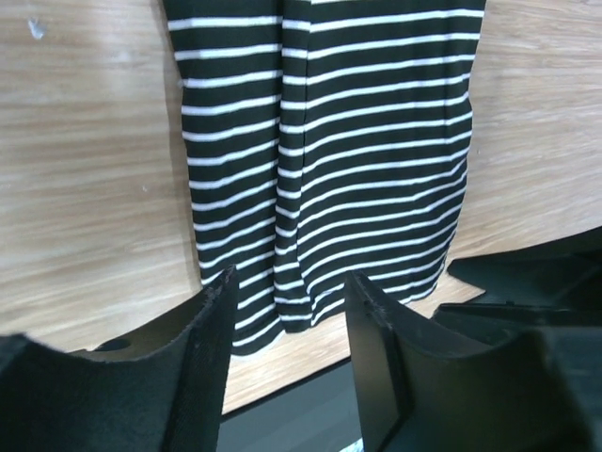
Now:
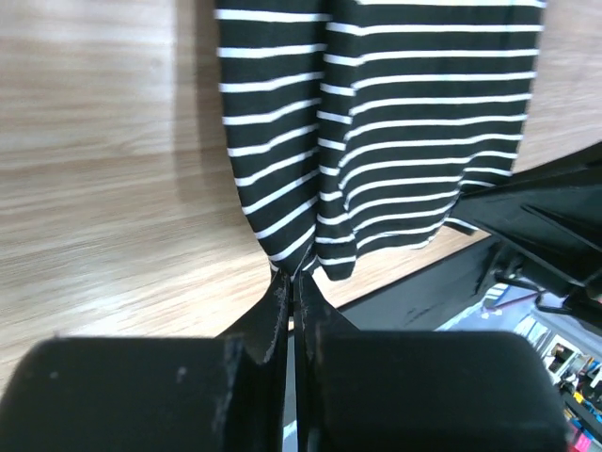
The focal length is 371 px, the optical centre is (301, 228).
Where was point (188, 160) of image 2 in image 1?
[177, 251]
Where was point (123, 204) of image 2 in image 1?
[127, 289]
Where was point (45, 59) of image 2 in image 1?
[64, 198]
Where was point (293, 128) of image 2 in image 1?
[258, 222]
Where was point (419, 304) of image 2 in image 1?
hidden
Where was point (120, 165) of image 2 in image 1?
[122, 260]
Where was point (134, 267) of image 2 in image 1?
hidden
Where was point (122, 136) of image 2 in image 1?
[123, 240]
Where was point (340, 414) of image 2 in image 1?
on the gripper
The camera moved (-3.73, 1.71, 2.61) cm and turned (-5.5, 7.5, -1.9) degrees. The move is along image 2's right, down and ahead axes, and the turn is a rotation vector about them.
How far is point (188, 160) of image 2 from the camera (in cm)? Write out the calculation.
Match in image 1: (177, 251)
Lens distortion: small
With the camera's turn undone = (177, 251) rotated by (5.5, -7.5, 1.9) degrees = (120, 210)
Parallax in x = 120 - 188 = -68 px
Pixels from centre = 120 - 301 = -181 px
Depth = (focal length × move right - pixels from centre × move ahead) / parallax = (371 × (-3.73) - (-181) × 2.61) / (-68) = (-1383.83 - (-472.41)) / (-68) = -911.42 / (-68) = 13.4 cm
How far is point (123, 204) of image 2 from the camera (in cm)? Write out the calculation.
Match in image 1: (127, 289)
Lens distortion: small
With the camera's turn undone = (127, 289) rotated by (5.5, -7.5, 1.9) degrees = (64, 249)
Parallax in x = 64 - 123 = -59 px
Pixels from centre = 64 - 301 = -237 px
Depth = (focal length × move right - pixels from centre × move ahead) / parallax = (371 × (-3.73) - (-237) × 2.61) / (-59) = (-1383.83 - (-618.57)) / (-59) = -765.26 / (-59) = 13.0 cm
